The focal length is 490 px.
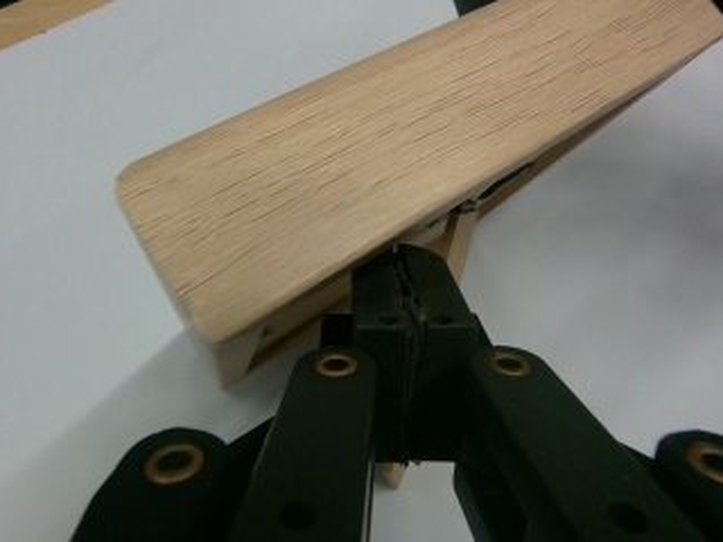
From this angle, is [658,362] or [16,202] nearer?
[658,362]

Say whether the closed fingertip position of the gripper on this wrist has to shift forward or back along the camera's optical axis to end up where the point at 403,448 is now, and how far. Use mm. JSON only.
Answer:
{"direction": "back", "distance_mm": 33}

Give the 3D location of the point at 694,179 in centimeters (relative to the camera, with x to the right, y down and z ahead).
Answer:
(15.7, -4.3, 23.4)

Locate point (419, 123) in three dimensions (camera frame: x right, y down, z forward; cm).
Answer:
(0.9, -2.4, 8.0)

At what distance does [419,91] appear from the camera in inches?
3.25

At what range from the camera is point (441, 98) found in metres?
0.083

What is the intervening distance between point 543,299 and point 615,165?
3.56 inches

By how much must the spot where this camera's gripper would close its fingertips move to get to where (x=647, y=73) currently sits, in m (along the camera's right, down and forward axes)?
(0.062, -0.050, 0.008)

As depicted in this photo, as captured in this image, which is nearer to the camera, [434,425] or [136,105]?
[434,425]

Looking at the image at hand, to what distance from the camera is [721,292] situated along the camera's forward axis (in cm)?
19.8

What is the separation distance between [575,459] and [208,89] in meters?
0.273

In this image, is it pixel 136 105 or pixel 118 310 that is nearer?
pixel 118 310

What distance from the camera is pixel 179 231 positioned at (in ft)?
0.207

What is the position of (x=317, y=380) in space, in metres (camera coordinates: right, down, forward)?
(-0.006, 0.015, 0.066)

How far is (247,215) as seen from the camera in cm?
6.6

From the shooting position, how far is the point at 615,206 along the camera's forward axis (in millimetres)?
224

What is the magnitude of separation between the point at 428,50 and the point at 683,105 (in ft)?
0.801

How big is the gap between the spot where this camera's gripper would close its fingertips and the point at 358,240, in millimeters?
43

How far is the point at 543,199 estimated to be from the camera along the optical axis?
0.738ft

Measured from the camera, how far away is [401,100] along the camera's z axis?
8.1 centimetres

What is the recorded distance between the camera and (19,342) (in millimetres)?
182

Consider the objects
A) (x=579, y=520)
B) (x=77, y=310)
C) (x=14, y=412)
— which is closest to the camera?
(x=579, y=520)

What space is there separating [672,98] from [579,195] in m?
0.099

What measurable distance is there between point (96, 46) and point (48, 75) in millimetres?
35

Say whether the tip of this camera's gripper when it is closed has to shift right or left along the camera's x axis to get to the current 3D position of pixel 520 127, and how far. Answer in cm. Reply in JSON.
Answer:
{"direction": "right", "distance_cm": 2.1}

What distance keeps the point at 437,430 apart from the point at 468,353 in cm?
1.3

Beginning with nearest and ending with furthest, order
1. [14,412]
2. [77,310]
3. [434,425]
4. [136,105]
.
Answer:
[434,425] < [14,412] < [77,310] < [136,105]
